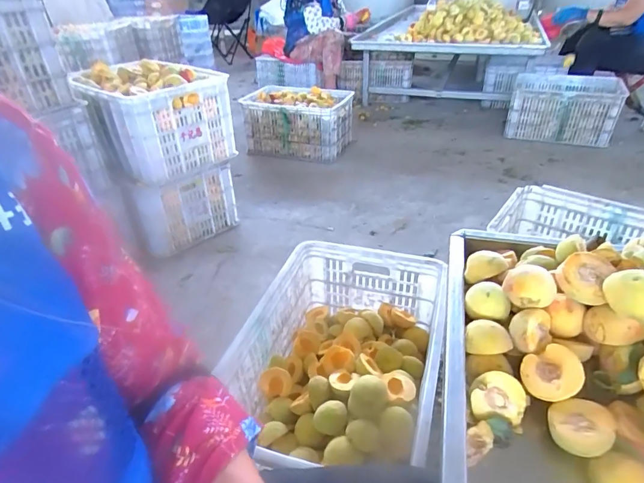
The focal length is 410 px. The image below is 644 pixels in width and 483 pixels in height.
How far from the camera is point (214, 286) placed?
4.661 feet

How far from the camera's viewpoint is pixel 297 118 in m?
2.118

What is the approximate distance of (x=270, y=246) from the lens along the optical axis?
4.967ft

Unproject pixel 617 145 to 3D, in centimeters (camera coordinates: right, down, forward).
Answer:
(144.5, -47.1, 201.8)

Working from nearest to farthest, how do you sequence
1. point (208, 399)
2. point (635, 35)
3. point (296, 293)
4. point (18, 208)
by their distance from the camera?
point (18, 208) < point (208, 399) < point (296, 293) < point (635, 35)

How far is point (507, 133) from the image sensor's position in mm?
2259

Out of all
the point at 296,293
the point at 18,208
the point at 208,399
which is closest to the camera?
the point at 18,208

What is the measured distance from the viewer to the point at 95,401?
237 mm

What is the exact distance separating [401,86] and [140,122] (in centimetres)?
196.0

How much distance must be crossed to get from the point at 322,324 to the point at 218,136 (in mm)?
777

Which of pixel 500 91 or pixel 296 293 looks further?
pixel 500 91

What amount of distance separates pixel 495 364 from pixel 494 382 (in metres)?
0.040

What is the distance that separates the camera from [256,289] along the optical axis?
1.383m

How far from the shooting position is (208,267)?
1.427 meters

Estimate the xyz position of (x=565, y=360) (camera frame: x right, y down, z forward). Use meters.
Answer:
(0.274, 0.134, 0.466)

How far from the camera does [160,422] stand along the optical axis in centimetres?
31.6

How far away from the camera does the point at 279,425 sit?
0.786 m

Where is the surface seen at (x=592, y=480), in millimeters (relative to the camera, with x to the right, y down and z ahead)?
(269, 238, 411)

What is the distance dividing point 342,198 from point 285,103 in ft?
2.304

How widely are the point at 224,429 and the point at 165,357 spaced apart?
0.077 meters

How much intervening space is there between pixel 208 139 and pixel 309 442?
1030 mm

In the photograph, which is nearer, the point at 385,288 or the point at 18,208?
the point at 18,208

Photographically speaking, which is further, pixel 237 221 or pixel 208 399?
pixel 237 221
